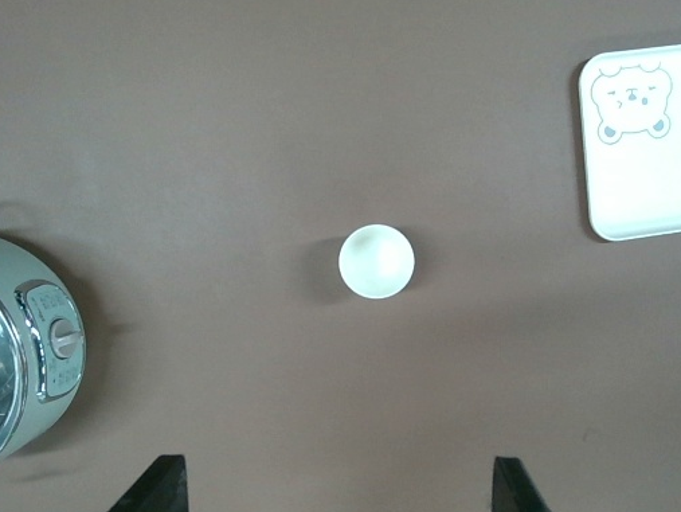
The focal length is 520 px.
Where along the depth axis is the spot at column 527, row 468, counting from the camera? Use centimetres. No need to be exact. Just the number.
64
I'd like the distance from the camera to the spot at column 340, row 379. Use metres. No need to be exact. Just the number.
0.63
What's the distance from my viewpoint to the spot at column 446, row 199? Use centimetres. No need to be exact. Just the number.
62
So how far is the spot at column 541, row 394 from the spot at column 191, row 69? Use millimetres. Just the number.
571
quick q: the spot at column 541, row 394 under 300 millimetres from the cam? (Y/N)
N
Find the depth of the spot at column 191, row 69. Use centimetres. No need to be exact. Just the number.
60
